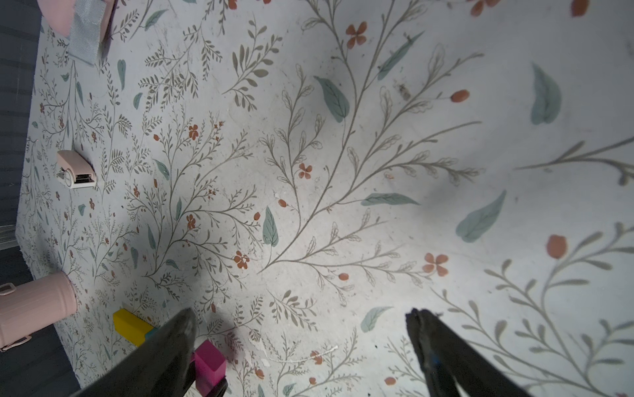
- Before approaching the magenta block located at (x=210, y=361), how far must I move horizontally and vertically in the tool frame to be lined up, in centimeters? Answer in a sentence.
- To center the magenta block located at (x=210, y=361) on the tool axis, the gripper moves 9.4 cm left and 13.5 cm down.
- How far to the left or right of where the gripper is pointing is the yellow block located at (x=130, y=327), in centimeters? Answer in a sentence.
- The lateral offset of the yellow block located at (x=130, y=327) from the gripper fingertips is 26.4 cm left.
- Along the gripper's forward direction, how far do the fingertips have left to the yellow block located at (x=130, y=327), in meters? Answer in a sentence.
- Along where the gripper points, the separation between its tips and the yellow block located at (x=130, y=327) is 0.146 m.
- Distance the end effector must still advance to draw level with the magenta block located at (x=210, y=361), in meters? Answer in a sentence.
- The along-axis distance from the fingertips to the magenta block located at (x=210, y=361) works out to 0.058 m.
